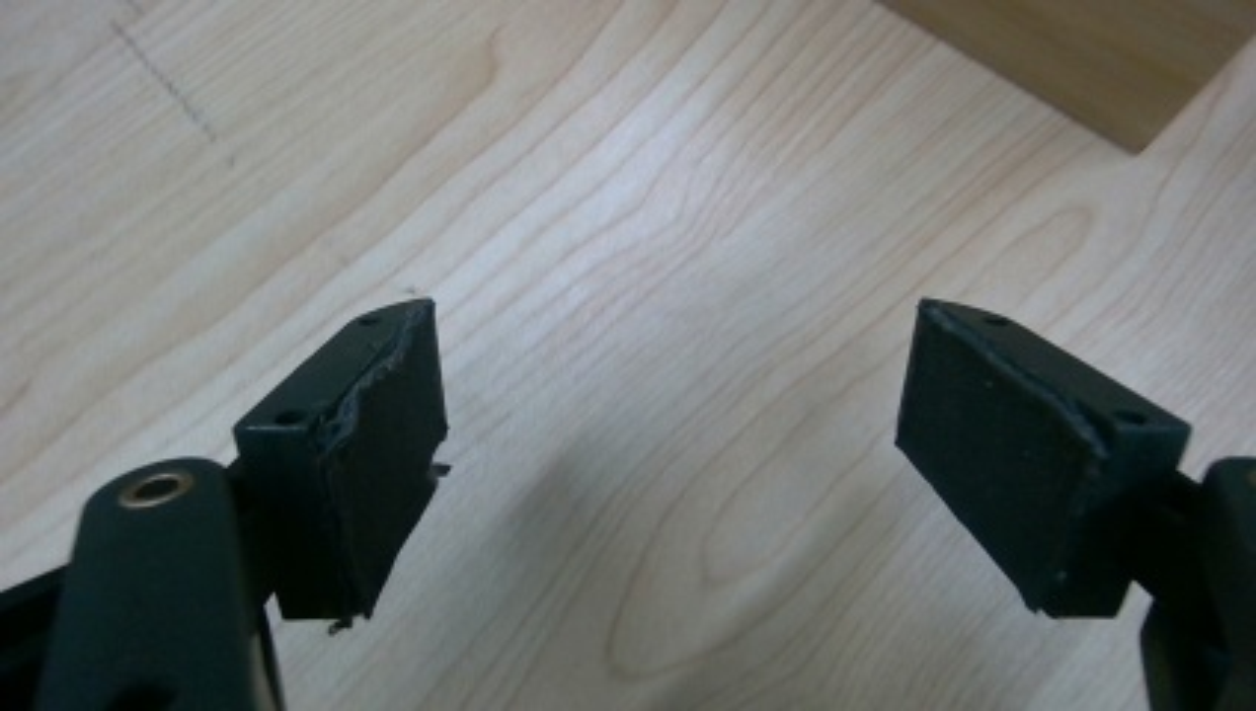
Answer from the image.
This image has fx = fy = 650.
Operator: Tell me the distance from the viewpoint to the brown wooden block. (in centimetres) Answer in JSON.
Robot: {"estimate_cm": 12.1}
